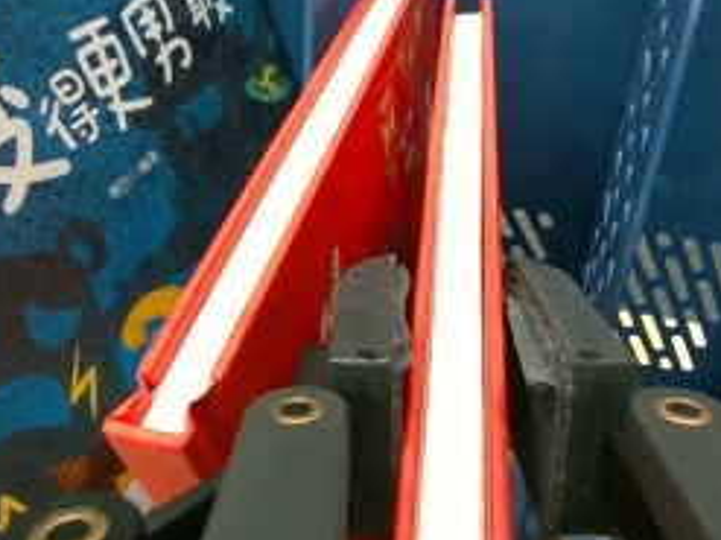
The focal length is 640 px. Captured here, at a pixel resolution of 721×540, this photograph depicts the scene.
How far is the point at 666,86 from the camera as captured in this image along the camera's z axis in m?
0.131

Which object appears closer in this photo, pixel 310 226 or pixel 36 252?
pixel 310 226

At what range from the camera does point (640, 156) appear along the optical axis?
157 millimetres

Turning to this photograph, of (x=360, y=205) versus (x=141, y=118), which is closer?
(x=360, y=205)

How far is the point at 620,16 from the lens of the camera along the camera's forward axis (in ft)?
0.670

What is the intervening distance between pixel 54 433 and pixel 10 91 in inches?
3.50

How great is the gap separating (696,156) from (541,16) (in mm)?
79

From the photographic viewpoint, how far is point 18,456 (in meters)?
0.166

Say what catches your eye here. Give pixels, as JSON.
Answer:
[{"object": "thin red book", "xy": [456, 281]}]

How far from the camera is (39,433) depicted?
0.559 ft

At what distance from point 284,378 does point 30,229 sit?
109mm

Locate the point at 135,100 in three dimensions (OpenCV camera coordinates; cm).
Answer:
(-6.6, -5.0, 19.1)

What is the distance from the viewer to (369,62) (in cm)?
13.2

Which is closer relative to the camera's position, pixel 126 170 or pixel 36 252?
pixel 36 252

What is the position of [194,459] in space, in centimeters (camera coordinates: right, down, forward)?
(-1.7, 1.9, 6.6)

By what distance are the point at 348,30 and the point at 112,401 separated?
0.413 ft

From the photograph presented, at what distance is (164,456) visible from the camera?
0.065 m

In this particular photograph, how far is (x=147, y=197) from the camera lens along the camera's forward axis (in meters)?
0.198
